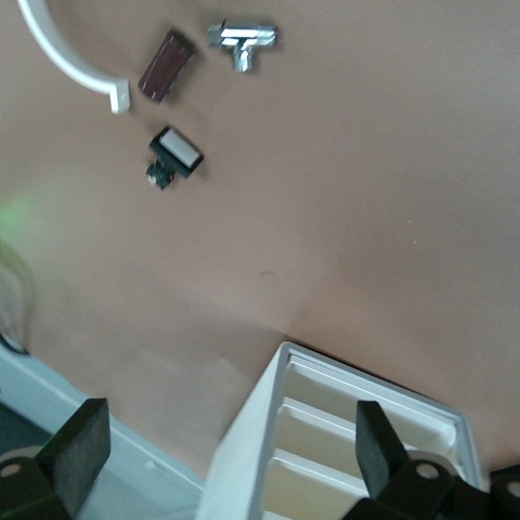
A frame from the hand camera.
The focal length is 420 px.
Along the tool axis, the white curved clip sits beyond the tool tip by 25 cm.
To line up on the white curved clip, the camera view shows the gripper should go up.
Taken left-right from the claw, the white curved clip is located 19 cm left.
